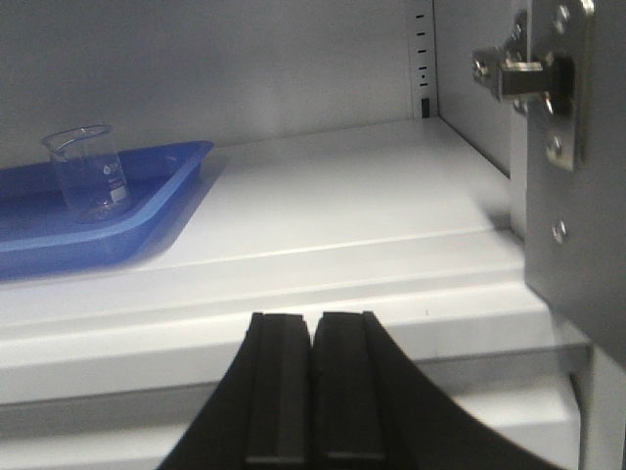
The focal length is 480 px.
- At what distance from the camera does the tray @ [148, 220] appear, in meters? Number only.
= 0.326
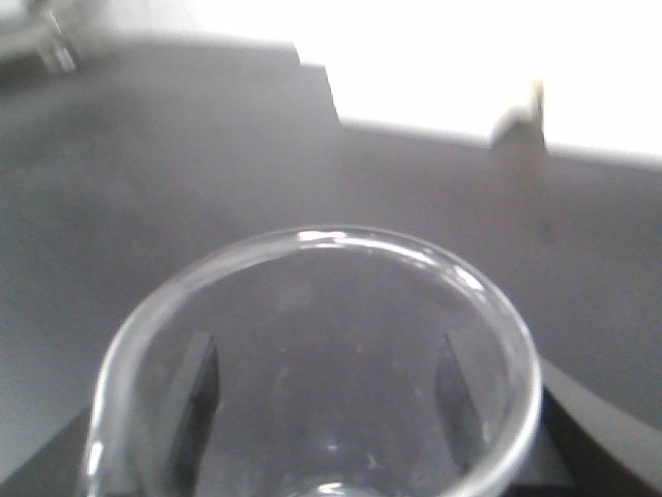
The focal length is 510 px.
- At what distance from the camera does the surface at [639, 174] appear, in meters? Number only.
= 0.336
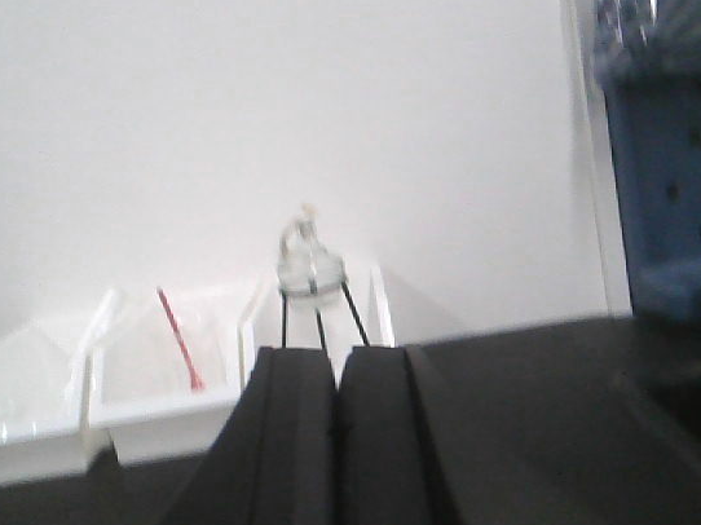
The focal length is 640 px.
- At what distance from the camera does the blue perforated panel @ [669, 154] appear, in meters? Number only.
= 0.791
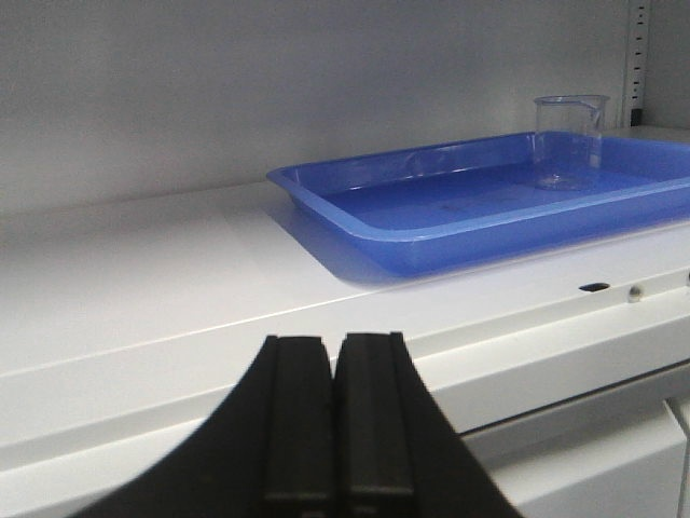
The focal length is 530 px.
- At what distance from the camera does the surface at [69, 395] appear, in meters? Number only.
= 0.221
